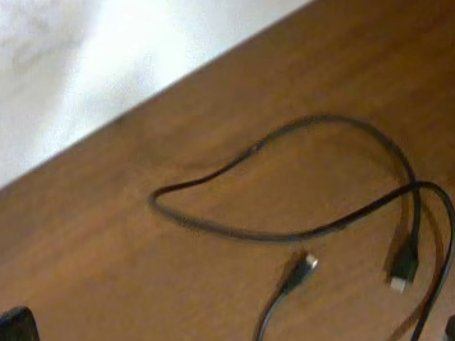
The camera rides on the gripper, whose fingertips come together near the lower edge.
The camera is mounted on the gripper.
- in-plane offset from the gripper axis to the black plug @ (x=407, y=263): right 15 cm, down 15 cm
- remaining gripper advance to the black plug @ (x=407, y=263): 24 cm
